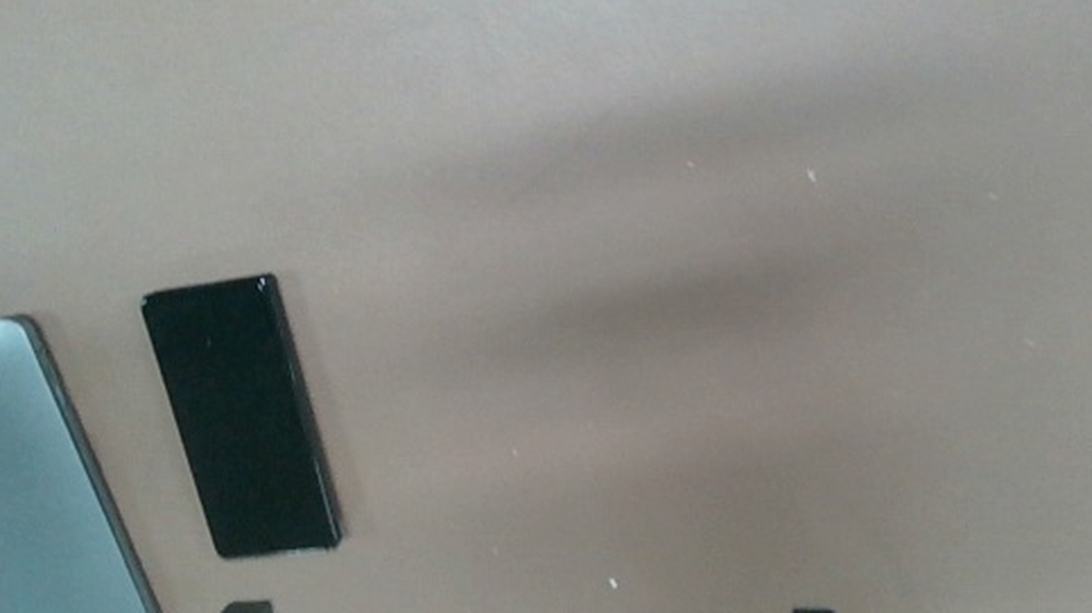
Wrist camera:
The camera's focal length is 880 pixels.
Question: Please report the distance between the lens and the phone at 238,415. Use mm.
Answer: Around 473 millimeters.

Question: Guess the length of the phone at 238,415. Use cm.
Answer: Around 16.1 centimeters long.

